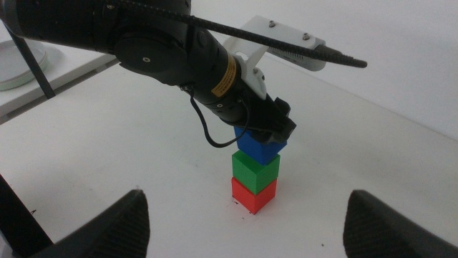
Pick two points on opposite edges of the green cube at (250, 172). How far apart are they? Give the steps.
Real span ≈ 6.6 cm
Endpoints: (232, 171), (277, 175)
Span in the image = √((277 − 232)² + (175 − 171)²) = 45 px
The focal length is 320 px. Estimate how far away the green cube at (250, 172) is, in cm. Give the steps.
Distance from the camera = focal length × real span / span in the image = 320 × 6.6 / 45 = 46.9 cm
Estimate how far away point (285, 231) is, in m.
0.49
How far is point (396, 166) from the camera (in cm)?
56.8
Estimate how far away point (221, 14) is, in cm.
85.1
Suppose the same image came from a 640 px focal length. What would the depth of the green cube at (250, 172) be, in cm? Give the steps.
Distance from the camera = focal length × real span / span in the image = 640 × 6.6 / 45 = 93.9 cm
